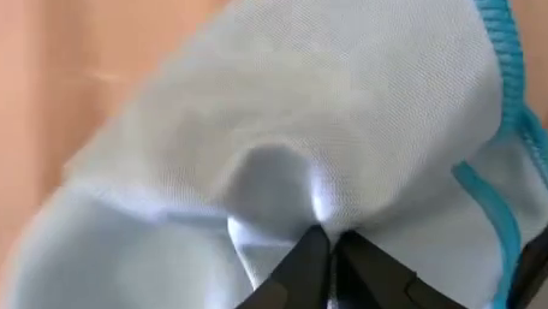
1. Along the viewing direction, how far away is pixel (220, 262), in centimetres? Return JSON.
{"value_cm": 13.5}
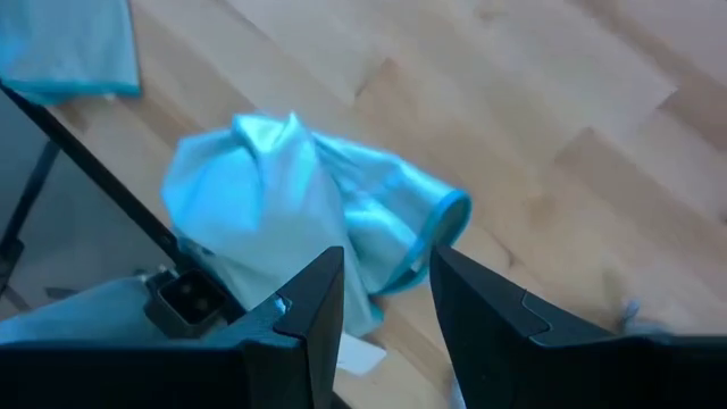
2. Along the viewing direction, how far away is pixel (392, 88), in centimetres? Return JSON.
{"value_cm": 24.8}
